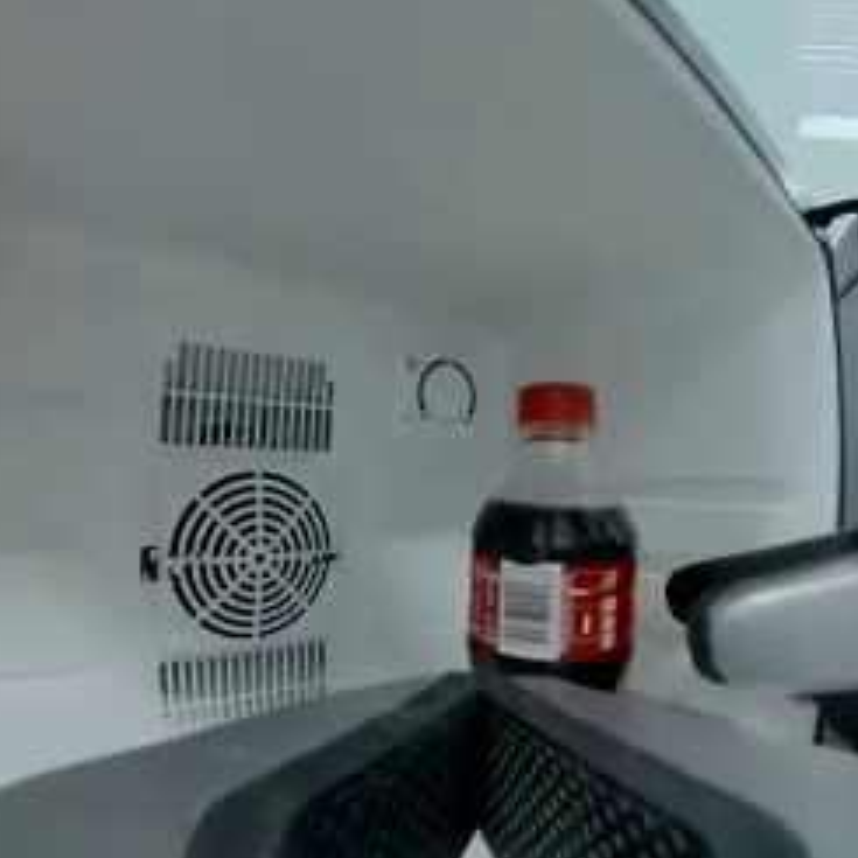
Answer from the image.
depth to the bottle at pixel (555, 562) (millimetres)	166
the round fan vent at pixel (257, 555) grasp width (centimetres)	8
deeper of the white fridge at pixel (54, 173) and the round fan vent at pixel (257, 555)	round fan vent
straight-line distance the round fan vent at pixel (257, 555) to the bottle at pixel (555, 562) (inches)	6
